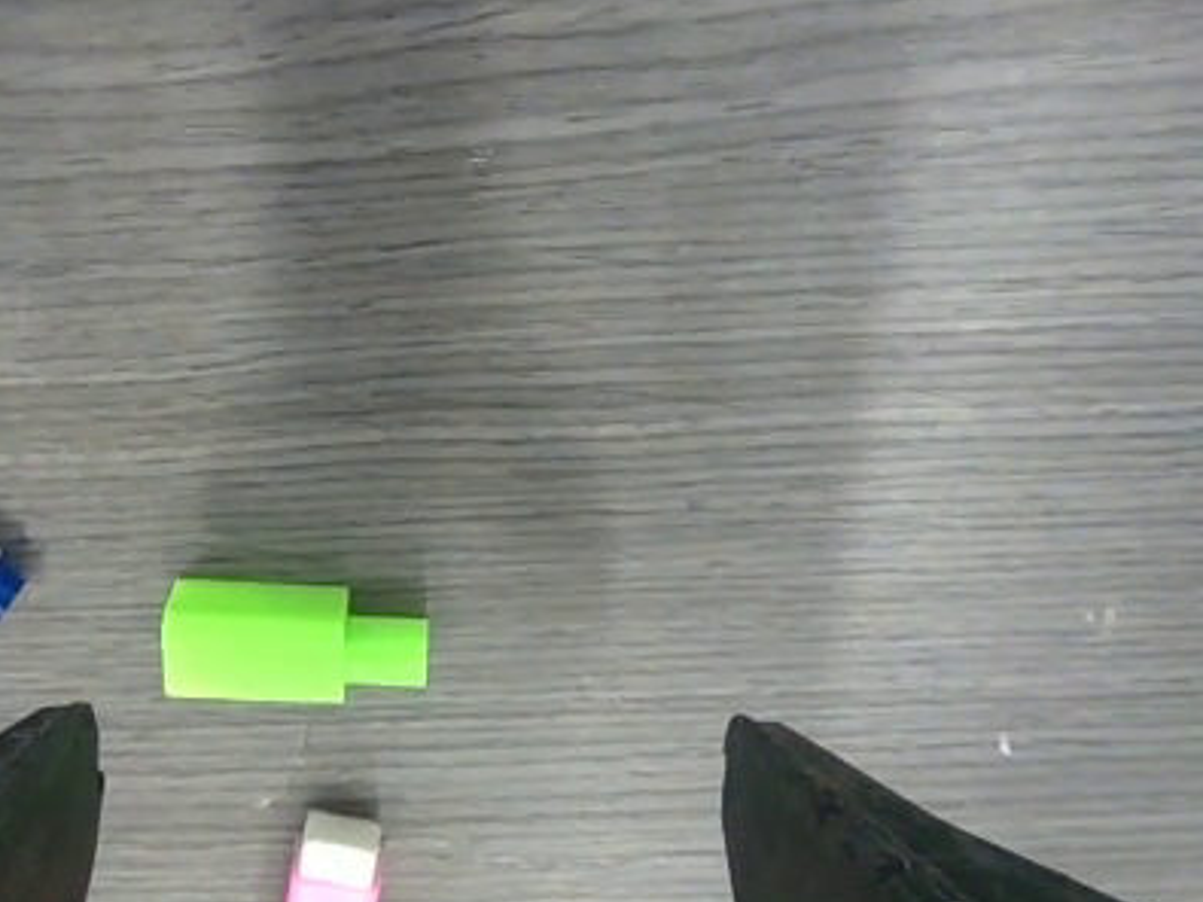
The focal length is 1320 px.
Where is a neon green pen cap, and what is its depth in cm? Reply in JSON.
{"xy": [263, 638], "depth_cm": 17.4}
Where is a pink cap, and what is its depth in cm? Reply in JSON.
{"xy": [336, 888], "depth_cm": 18.9}
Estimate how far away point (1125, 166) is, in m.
0.153
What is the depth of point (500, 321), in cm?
16.3
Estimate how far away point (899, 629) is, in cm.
18.0
